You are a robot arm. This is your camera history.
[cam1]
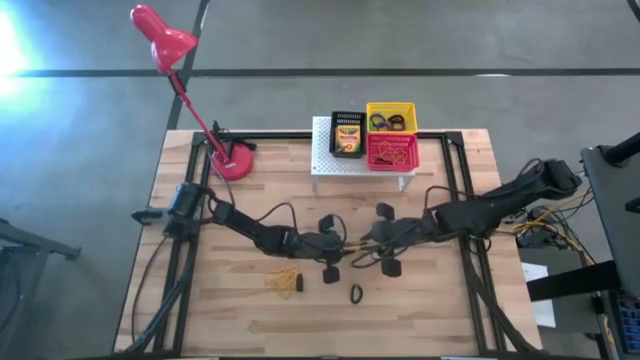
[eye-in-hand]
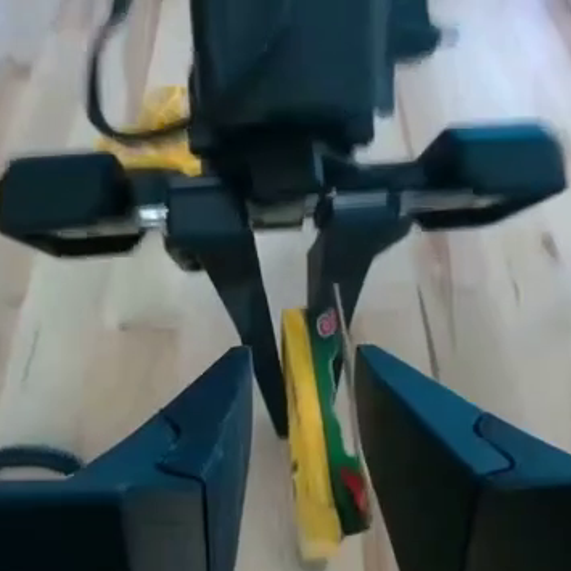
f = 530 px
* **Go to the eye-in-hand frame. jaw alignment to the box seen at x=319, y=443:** right 0.7 cm, down 4.6 cm
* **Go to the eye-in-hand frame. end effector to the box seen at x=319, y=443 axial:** 3.9 cm
